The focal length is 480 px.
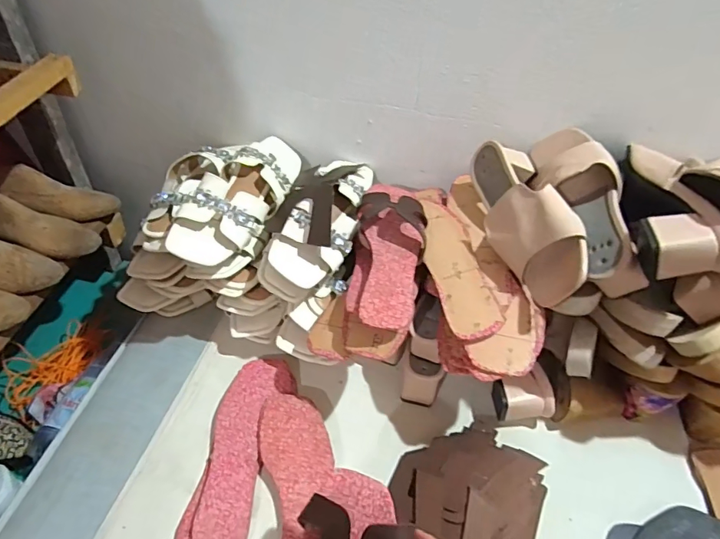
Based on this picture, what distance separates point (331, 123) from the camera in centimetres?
72.1

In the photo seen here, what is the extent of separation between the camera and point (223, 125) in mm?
756

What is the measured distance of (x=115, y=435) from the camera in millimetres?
597

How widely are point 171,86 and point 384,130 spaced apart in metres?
0.340

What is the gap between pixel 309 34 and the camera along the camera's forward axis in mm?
648

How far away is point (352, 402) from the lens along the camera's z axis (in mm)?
645

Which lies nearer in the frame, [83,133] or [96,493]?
[96,493]

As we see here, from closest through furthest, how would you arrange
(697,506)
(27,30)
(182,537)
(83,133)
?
(182,537) < (697,506) < (27,30) < (83,133)

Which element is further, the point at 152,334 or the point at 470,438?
the point at 152,334

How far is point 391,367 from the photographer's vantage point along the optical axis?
69.3 centimetres

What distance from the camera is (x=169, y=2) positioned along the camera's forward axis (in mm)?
652

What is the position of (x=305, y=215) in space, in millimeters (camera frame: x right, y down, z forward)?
(-70, -68, 610)

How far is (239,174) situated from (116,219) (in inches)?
12.47

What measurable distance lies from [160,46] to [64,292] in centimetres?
53.0

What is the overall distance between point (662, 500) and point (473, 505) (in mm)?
252

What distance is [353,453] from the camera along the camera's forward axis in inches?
23.39

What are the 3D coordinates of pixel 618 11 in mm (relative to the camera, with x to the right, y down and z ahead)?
(284, -285, 556)

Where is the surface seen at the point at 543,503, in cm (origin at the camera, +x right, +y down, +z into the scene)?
(21.4, 27.6, 56.7)

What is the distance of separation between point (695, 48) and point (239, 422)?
2.260 ft

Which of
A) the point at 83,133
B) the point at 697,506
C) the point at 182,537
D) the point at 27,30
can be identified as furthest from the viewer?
the point at 83,133

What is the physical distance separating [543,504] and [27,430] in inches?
29.29

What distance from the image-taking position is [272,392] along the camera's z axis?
0.626 m
